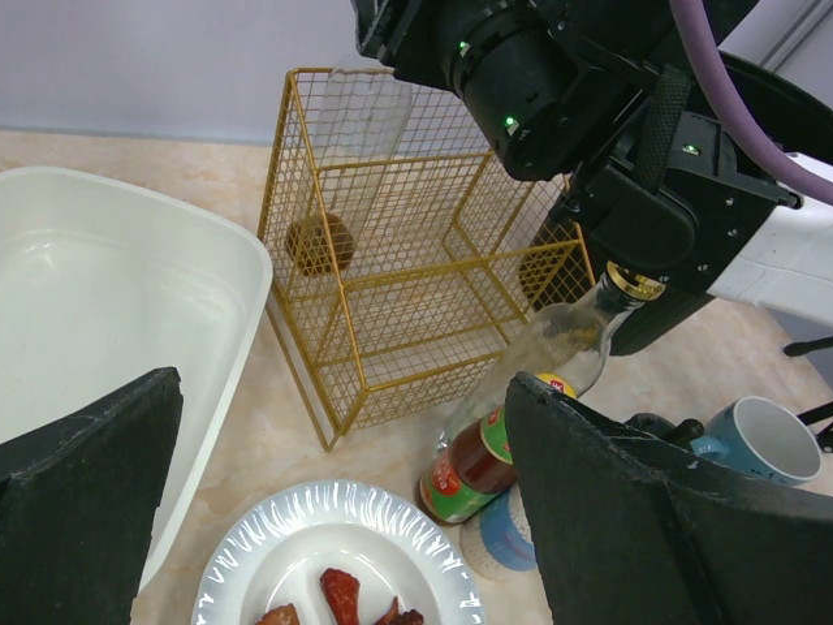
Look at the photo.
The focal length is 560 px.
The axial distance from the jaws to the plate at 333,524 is 7.4 cm.
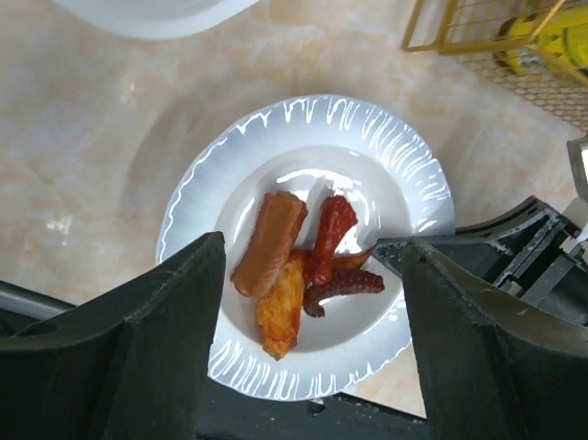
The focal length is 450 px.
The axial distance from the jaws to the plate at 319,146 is 13.5 cm.
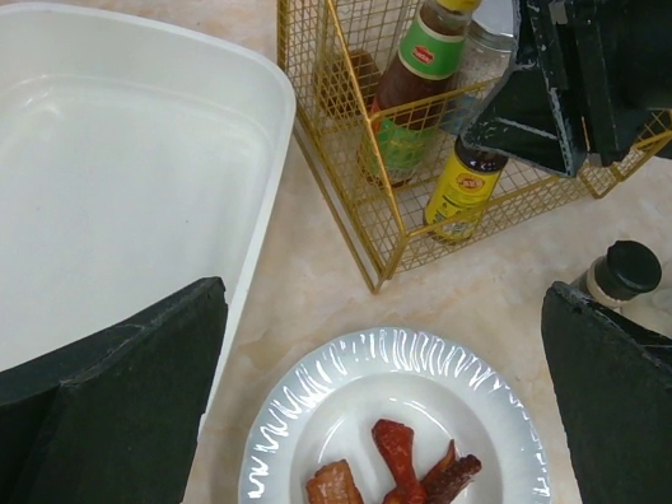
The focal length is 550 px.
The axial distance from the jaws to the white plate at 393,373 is 9.5 cm.
